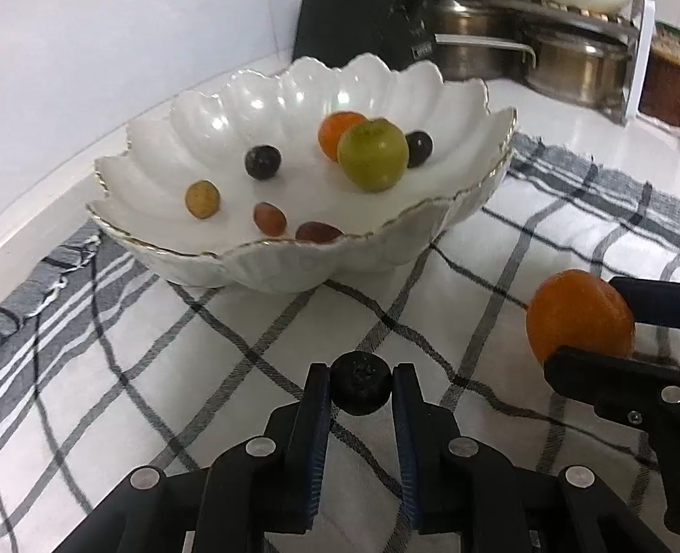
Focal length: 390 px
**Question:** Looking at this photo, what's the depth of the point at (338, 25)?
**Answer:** 328 mm

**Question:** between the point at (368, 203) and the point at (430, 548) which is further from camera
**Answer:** the point at (368, 203)

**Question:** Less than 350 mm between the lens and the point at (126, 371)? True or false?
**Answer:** true

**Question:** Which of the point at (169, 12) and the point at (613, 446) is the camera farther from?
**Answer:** the point at (169, 12)

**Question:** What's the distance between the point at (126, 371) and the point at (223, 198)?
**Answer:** 148 mm

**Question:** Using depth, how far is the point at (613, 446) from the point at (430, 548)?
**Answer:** 94 mm

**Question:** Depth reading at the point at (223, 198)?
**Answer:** 281 mm

